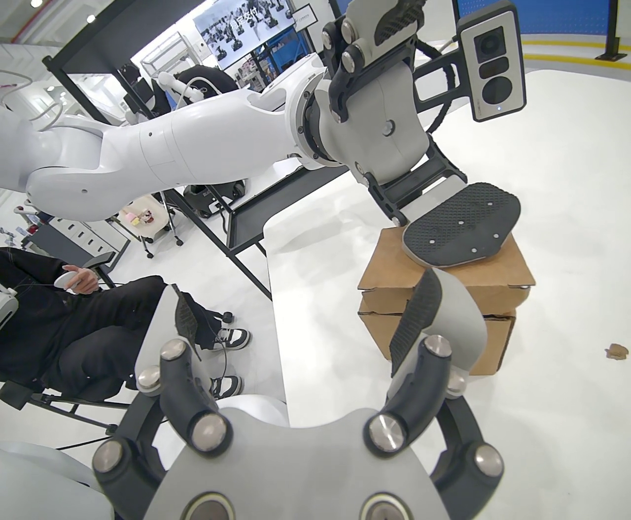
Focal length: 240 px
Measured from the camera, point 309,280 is 0.304 m away.
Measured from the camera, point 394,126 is 0.133 m away.
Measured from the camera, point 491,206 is 0.127 m away.
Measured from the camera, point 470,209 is 0.131 m away.
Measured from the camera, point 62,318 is 0.675 m away.
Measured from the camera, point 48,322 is 0.647 m away.
